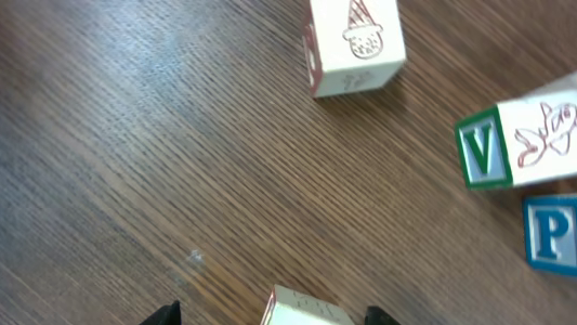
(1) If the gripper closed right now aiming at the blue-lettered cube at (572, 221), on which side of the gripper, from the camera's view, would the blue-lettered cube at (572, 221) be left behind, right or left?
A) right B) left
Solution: A
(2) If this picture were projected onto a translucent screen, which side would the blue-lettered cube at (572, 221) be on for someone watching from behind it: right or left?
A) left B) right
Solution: A
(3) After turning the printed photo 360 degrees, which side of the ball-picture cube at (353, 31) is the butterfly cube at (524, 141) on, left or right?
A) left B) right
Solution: B
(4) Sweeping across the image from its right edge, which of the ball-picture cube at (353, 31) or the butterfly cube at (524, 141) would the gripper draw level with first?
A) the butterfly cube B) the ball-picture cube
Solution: A
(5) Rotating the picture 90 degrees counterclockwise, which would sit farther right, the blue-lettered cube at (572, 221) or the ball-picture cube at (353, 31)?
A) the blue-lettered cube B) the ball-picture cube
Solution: A
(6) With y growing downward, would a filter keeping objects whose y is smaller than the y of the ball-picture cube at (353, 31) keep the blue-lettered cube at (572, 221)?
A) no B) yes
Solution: A
